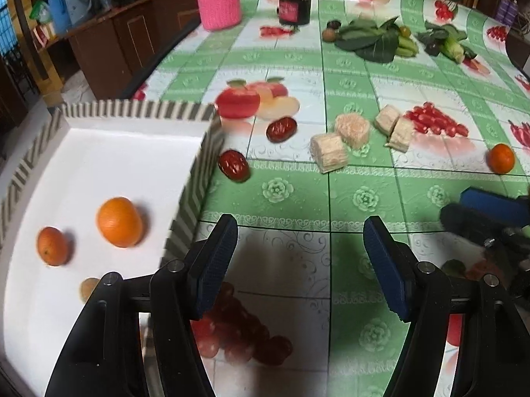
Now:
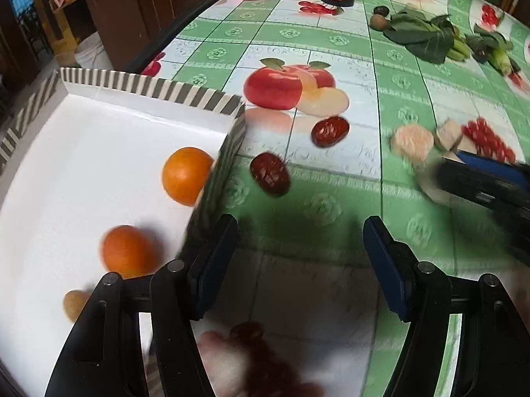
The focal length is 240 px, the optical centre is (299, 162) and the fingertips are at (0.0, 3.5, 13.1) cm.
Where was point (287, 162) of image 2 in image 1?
[248, 157]
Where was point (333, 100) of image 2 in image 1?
[286, 106]
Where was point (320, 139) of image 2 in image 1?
[273, 136]
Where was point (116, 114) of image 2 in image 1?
[115, 138]
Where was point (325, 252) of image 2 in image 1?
[281, 221]
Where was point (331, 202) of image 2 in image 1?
[284, 183]
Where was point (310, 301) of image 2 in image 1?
[271, 261]
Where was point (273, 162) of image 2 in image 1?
[234, 156]
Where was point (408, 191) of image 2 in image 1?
[353, 169]
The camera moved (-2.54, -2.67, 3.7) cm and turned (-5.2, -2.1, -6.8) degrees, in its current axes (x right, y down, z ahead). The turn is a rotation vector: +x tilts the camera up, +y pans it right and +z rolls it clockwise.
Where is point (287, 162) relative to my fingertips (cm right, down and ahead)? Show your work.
Match in image 1: (248, 157)
Lens distortion: small
Corrected for the turn = (248, 157) rotated by (5.2, 2.1, 6.8) degrees = (259, 130)
Shift in y = 130 - 162 = -32 px
Pixels from centre = 130 - 162 = -32 px
Depth = (focal length * move down - pixels from centre * move ahead) / shift = (240 * (-2.67) - (-32) * 3.7) / (-32) = (-640.8 - (-118.4)) / (-32) = -522.4 / (-32) = 16.3 cm
Right of the camera = (x - centre x) * depth / focal length = (287 - 299) * 16.3 / 240 = -0.8 cm
Down from the camera = (y - centre y) * depth / focal length = (162 - 162) * 16.3 / 240 = 0.0 cm
Offset = (right, down, depth) - fingertips = (-0.8, 0.0, 16.3) - (0.0, 3.5, 13.1) = (-0.8, -3.5, 3.2) cm
Between the fingers? no
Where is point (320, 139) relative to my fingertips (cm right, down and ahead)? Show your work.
Match in image 1: (273, 136)
Lens distortion: small
Corrected for the turn = (273, 136) rotated by (5.2, 2.1, 6.8) degrees = (286, 111)
Shift in x = 286 - 320 = -34 px
Pixels from centre = 286 - 299 = -13 px
Depth = (focal length * move right - pixels from centre * move ahead) / shift = (240 * (-2.54) - (-13) * 3.7) / (-34) = (-609.6 - (-48.1)) / (-34) = -561.5 / (-34) = 16.5 cm
Right of the camera = (x - centre x) * depth / focal length = (320 - 299) * 16.5 / 240 = 1.4 cm
Down from the camera = (y - centre y) * depth / focal length = (139 - 162) * 16.5 / 240 = -1.6 cm
Offset = (right, down, depth) - fingertips = (1.4, -1.6, 16.5) - (0.0, 3.5, 13.1) = (1.4, -5.1, 3.4) cm
Between the fingers? no
